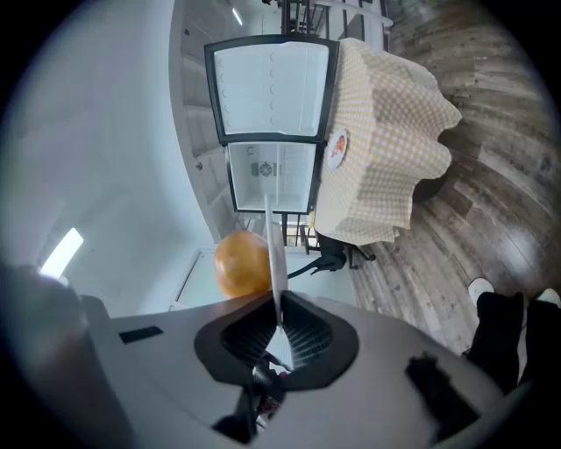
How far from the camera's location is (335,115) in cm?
40.6

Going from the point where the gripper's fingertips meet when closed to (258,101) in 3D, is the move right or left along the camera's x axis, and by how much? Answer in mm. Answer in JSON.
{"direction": "left", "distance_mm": 80}

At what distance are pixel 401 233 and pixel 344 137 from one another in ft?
3.21

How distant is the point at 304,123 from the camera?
0.44 metres

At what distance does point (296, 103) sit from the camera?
0.39 m

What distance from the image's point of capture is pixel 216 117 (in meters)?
0.42

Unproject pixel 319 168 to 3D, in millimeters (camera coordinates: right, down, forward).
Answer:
(196, -284, 643)

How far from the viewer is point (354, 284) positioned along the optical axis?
1.54 meters

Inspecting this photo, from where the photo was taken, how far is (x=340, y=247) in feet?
4.31

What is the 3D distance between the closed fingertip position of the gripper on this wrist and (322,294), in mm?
1694

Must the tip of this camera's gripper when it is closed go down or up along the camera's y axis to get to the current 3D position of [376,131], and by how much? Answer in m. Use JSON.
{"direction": "up", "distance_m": 0.259}

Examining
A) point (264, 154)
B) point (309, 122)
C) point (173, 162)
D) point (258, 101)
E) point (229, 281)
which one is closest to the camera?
point (229, 281)

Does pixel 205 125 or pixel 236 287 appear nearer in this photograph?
pixel 236 287

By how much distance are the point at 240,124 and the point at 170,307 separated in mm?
2184

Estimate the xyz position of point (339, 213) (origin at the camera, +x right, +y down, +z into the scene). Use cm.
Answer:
(20.1, -3.5, 43.6)

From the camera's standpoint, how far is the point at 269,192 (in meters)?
0.93

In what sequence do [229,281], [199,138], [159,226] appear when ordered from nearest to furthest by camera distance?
[229,281] → [159,226] → [199,138]

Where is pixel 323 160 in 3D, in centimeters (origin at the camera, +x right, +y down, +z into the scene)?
(20.9, -31.5, 60.1)

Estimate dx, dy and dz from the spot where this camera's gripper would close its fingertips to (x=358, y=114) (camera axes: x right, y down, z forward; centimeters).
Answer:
(21.0, -34.0, 15.3)

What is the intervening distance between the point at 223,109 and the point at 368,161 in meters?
0.55

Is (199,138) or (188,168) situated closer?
(188,168)

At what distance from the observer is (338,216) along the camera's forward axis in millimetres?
445

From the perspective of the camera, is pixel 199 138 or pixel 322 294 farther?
pixel 199 138

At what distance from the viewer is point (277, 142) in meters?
0.55

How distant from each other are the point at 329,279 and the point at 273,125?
175.5 centimetres

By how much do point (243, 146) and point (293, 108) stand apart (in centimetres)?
40.4

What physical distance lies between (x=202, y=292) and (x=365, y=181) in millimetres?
2063
